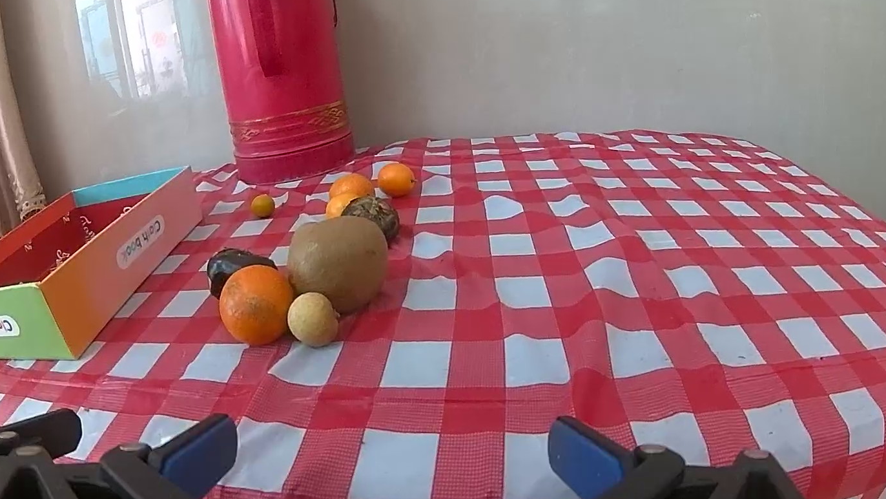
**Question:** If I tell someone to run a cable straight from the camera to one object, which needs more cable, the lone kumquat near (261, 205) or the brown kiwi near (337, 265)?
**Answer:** the lone kumquat

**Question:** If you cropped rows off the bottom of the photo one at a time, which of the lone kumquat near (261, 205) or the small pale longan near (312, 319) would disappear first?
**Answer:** the small pale longan

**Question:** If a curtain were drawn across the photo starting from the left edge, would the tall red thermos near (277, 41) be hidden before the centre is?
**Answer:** yes

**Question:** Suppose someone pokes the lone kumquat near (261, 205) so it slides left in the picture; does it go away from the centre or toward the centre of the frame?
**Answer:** away from the centre

